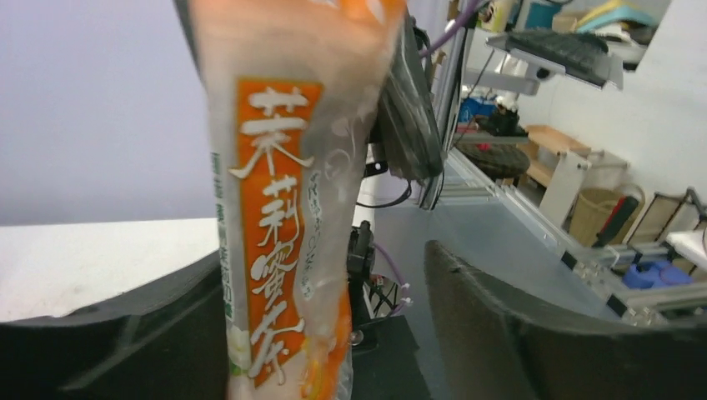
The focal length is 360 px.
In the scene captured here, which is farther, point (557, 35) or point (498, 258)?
point (498, 258)

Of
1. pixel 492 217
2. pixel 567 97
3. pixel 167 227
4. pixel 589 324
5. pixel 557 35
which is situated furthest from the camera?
pixel 567 97

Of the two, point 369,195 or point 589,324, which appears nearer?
point 589,324

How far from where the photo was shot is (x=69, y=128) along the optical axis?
63.6cm

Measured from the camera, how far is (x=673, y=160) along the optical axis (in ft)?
6.313

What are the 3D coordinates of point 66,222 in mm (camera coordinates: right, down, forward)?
(-578, 36, 722)

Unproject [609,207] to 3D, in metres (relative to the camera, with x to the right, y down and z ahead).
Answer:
(1.434, 0.019, 1.981)

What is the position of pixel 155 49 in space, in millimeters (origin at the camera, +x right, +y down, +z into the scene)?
(-330, -261, 601)

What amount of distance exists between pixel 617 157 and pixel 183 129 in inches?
96.68

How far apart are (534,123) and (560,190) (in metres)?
0.770

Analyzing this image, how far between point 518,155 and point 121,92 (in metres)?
1.390

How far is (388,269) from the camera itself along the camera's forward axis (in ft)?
2.160

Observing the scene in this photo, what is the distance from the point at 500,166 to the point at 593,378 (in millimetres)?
1486

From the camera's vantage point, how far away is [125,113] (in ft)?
2.109

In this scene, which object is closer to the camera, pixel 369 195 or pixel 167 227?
pixel 369 195

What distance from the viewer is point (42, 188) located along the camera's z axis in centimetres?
67.9

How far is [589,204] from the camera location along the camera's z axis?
2.021 meters

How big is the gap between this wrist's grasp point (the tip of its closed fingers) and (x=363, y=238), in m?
0.346

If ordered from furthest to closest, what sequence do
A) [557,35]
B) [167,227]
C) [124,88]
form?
[167,227]
[124,88]
[557,35]

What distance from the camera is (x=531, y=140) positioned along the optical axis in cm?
246.1

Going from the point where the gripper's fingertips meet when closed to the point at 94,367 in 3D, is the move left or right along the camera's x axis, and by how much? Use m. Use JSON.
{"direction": "left", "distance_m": 0.037}

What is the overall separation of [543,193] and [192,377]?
8.770ft

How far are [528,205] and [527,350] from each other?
93.0 cm

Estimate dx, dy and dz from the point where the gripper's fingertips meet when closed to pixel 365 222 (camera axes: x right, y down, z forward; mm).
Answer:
(25, 7, 352)

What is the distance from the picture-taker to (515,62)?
2.364 feet

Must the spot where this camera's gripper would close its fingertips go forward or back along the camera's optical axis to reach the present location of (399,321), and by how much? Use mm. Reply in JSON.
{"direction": "forward", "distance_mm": 403}

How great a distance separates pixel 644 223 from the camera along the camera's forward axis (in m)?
2.069
